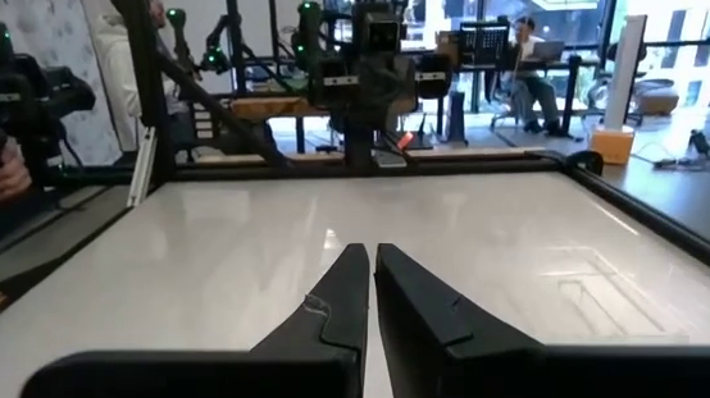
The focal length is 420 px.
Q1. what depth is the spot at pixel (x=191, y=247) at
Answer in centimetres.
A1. 51.1 cm

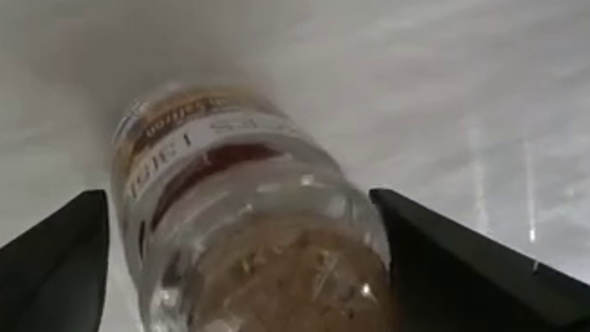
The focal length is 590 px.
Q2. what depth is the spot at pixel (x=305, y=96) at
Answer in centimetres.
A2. 13.8 cm

